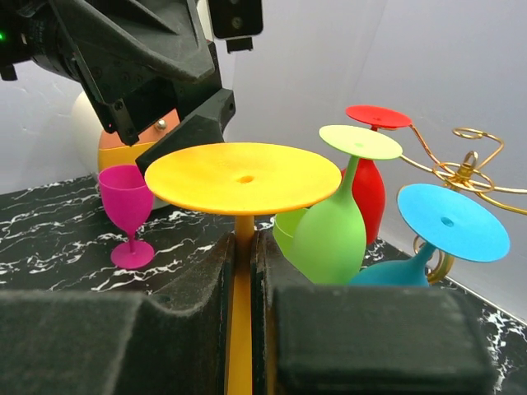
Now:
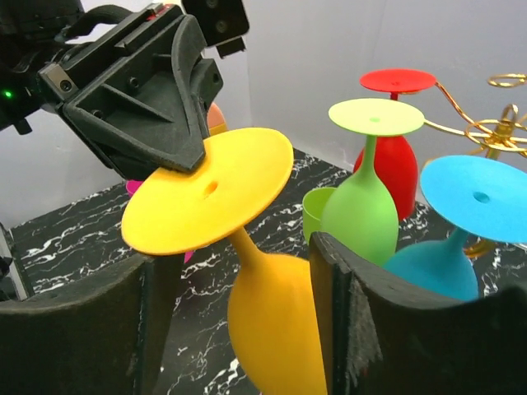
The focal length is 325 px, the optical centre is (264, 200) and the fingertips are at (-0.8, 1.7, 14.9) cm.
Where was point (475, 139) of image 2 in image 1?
[441, 176]
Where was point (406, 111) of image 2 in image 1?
[387, 141]
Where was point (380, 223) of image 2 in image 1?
[350, 240]
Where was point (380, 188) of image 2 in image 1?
[354, 209]
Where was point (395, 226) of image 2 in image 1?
[363, 246]
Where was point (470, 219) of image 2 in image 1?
[438, 237]
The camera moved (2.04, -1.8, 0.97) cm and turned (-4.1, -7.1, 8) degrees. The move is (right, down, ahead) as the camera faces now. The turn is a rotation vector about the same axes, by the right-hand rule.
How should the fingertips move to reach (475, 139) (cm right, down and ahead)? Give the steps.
Match in image 1: (441, 176)
Lens distortion: small
With the camera's turn undone = (441, 176) rotated by (4.1, 7.1, -8) degrees = (492, 120)
Disparity in y = 120 − 139 = -19 px
Pixels from centre = 120 − 200 = -80 px
Depth = (focal length × move down − pixels from centre × move ahead) / disparity = (325 × (-1.8) − (-80) × 0.97) / (-19) = (-585 − (-77.6)) / (-19) = -507.4 / (-19) = 26.7 cm
Right of the camera ≈ 17.6 cm
Down from the camera ≈ -5.1 cm
From the fingertips = (right, down, depth) − fingertips = (17.6, -5.1, 26.7) − (-0.8, 1.7, 14.9) = (18.4, -6.8, 11.8) cm
Would closing now pinch that exact spot? no
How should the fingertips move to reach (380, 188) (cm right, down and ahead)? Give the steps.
Match in image 1: (354, 209)
Lens distortion: small
With the camera's turn undone = (354, 209) rotated by (4.1, 7.1, -8) degrees = (398, 170)
Disparity in x = 398 − 380 = 18 px
Pixels from centre = 398 − 264 = 134 px
Depth = (focal length × move right − pixels from centre × move ahead) / disparity = (325 × 2.04 − 134 × 0.97) / 18 = (663 − 129.98) / 18 = 533.02 / 18 = 29.6 cm
Right of the camera = (x − centre x) × depth / focal length = (380 − 264) × 29.6 / 325 = 10.6 cm
Down from the camera = (y − centre y) × depth / focal length = (188 − 200) × 29.6 / 325 = -1.1 cm
From the fingertips = (right, down, depth) − fingertips = (10.6, -1.1, 29.6) − (-0.8, 1.7, 14.9) = (11.4, -2.8, 14.7) cm
Would closing now pinch that exact spot? no
